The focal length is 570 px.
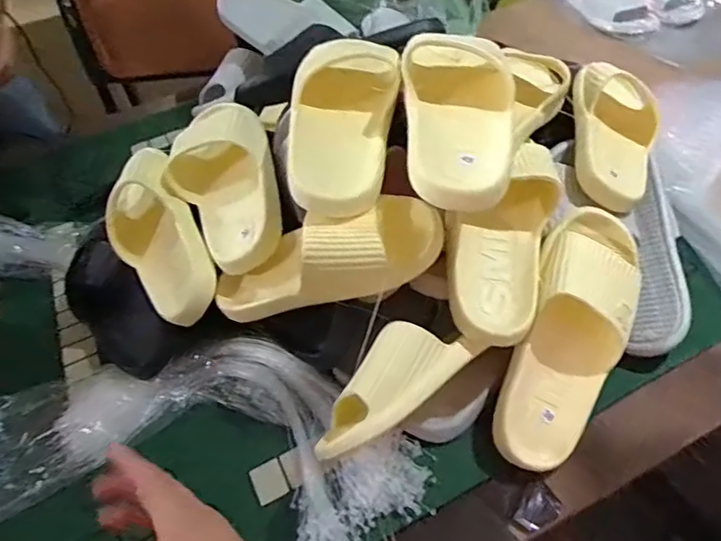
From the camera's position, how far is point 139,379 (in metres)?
0.624

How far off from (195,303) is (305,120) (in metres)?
0.210

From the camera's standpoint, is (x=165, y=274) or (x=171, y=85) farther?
(x=171, y=85)

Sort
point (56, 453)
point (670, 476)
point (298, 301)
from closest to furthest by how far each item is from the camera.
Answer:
1. point (298, 301)
2. point (56, 453)
3. point (670, 476)

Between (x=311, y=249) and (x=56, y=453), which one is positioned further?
(x=56, y=453)

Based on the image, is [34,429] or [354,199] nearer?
[354,199]

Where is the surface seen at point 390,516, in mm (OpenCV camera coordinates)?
(27, 217, 500)

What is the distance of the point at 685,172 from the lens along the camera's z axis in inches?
27.75

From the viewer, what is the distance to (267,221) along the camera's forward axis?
571mm

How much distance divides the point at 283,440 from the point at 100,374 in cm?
23.0

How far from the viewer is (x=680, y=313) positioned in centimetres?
55.1

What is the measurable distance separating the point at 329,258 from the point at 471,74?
22.3cm

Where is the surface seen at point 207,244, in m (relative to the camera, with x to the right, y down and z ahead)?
(-0.156, -0.027, 0.597)

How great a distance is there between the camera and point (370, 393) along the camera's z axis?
1.507 feet

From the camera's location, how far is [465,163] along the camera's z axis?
47.1 cm

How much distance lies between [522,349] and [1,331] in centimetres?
61.5

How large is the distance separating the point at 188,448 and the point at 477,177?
395 mm

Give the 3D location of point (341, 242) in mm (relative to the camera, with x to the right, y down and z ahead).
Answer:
(-16, -24, 492)

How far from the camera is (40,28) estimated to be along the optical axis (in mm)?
1456

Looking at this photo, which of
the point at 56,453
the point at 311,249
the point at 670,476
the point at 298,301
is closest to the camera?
the point at 311,249

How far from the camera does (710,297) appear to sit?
60.5cm

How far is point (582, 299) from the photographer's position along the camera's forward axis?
0.504 m

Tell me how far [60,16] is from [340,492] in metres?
1.605
